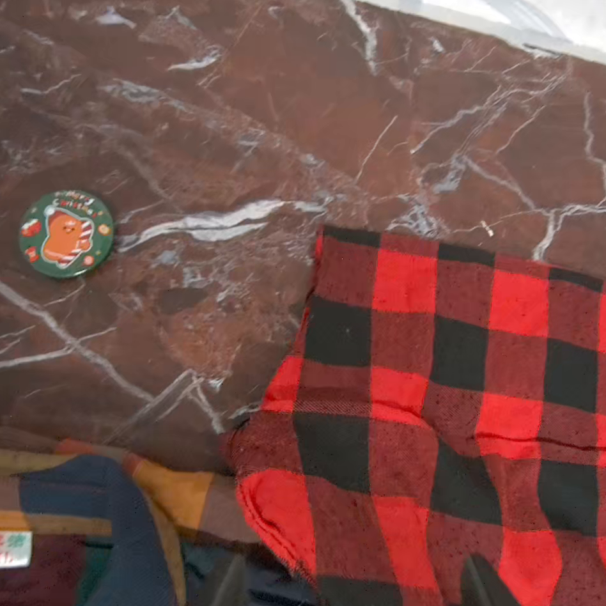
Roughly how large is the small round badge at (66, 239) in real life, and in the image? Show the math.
True span ≈ 4.8 cm
Endpoints: (66, 190), (66, 277)
Span in pixels = 277 − 190 = 87 px
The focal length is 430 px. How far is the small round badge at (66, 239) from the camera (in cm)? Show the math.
Distance = focal length × true span ÷ span in pixels = 430 × 4.8 ÷ 87 = 23.7 cm
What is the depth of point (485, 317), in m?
0.273
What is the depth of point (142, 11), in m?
0.291
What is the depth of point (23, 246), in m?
0.238
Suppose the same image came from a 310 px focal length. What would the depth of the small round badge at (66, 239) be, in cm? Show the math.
Distance = focal length × true span ÷ span in pixels = 310 × 4.8 ÷ 87 = 17.1 cm
